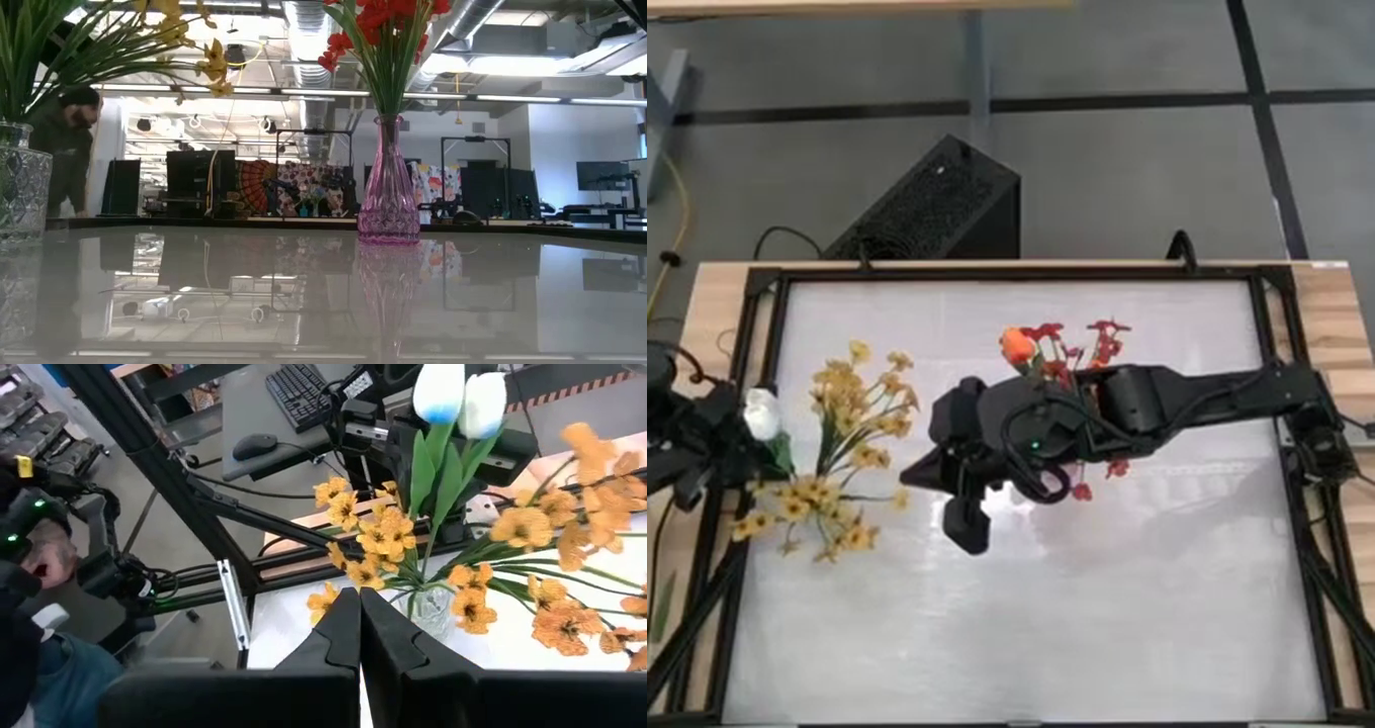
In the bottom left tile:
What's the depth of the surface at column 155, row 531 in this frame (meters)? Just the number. 2.475
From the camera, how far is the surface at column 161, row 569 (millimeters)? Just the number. 686
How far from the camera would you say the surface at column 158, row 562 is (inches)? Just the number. 86.8
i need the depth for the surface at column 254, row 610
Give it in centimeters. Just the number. 59.9
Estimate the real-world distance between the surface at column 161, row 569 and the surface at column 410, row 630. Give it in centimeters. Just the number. 71.5
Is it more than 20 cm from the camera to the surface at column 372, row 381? yes
